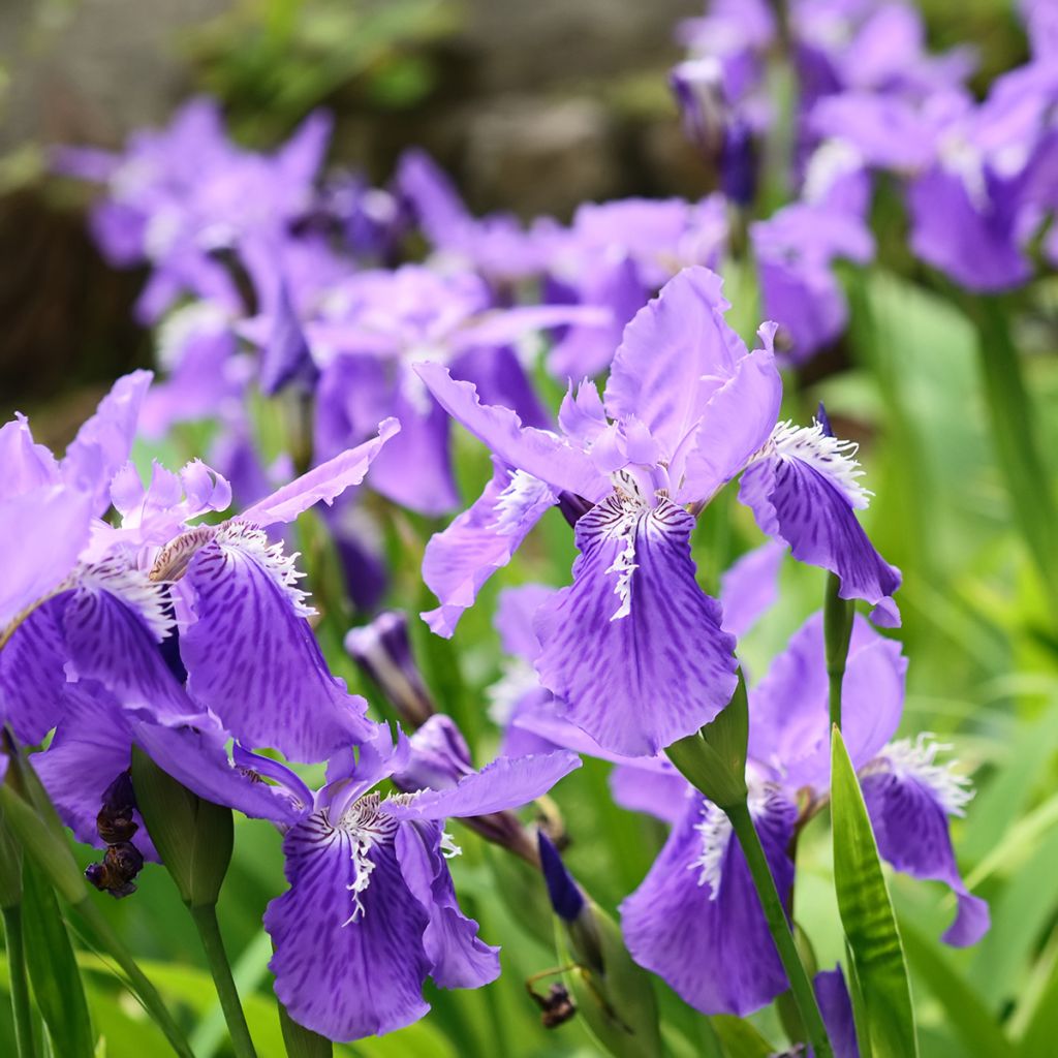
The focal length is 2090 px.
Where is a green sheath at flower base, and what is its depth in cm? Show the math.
Position in the image: (183, 832)
Edge pixels: (136, 747), (219, 893)
Span in pixels = sqrt((219 - 136)^2 + (893 - 747)^2) = 168 px
True span ≈ 3.2 cm
Distance = focal length * true span / span in pixels = 2090 * 3.2 / 168 = 39.8 cm
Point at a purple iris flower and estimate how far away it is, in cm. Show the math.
Position in the image: (643, 518)
Edge pixels: (554, 691), (765, 327)
Span in pixels = sqrt((765 - 554)^2 + (691 - 327)^2) = 421 px
True span ≈ 8.1 cm
Distance = focal length * true span / span in pixels = 2090 * 8.1 / 421 = 40.2 cm
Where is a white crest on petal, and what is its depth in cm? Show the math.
Position in the image: (362, 844)
Edge pixels: (353, 922), (369, 794)
Span in pixels = sqrt((369 - 353)^2 + (922 - 794)^2) = 129 px
True span ≈ 2.5 cm
Distance = focal length * true span / span in pixels = 2090 * 2.5 / 129 = 40.5 cm
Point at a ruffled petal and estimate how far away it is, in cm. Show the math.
Position in the image: (634, 632)
Edge pixels: (622, 499), (646, 753)
Span in pixels = sqrt((646 - 622)^2 + (753 - 499)^2) = 255 px
True span ≈ 4.7 cm
Distance = focal length * true span / span in pixels = 2090 * 4.7 / 255 = 38.5 cm
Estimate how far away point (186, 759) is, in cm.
37.9
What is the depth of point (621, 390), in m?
0.422
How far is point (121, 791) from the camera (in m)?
0.408
